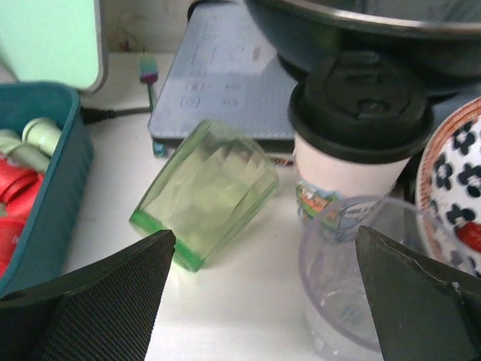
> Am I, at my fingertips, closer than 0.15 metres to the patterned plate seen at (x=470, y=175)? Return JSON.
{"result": false}
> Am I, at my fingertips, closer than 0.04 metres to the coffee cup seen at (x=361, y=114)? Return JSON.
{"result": false}
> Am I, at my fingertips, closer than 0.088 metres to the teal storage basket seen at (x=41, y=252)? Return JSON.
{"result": false}
